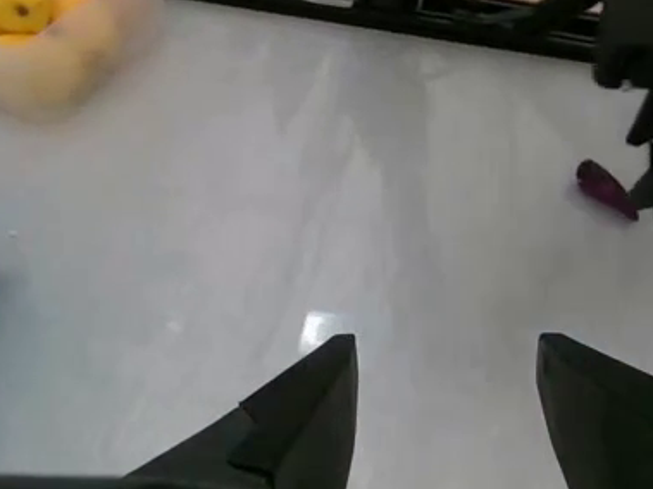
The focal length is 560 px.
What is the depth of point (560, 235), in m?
0.399
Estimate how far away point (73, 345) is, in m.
0.318
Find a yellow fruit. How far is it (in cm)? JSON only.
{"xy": [18, 6], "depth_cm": 40.4}
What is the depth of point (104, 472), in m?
0.277
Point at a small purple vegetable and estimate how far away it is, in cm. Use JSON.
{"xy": [600, 186], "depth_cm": 41.5}
